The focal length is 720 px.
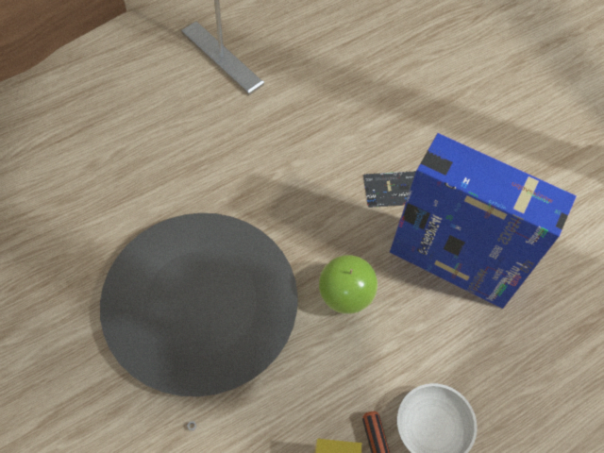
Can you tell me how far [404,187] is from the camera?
100.1 cm

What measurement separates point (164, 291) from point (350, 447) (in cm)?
30.6

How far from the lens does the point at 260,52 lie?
3.629ft

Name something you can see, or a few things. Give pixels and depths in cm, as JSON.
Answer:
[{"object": "box", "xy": [478, 221], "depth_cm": 79.0}, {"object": "plate", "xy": [198, 304], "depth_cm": 90.5}, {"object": "card", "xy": [388, 188], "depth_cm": 99.9}, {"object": "bowl", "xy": [436, 421], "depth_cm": 84.7}]

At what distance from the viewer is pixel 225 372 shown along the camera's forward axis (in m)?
0.858

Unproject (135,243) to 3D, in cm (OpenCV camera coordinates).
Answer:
(-21.7, 2.1, 93.2)

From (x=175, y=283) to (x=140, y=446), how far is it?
0.204 meters

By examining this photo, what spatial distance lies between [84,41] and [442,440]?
0.780 metres

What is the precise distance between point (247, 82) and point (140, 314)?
38.5 centimetres

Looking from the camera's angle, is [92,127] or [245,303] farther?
[92,127]

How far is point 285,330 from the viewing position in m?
0.883

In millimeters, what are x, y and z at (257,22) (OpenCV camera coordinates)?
(-71, -324, 1135)

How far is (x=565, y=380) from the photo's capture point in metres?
0.880

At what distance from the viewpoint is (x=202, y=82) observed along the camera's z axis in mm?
1075

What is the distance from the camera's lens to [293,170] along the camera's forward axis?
1008mm

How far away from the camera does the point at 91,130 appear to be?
1.027 meters

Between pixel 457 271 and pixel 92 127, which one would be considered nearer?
pixel 457 271

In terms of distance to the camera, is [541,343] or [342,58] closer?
[541,343]
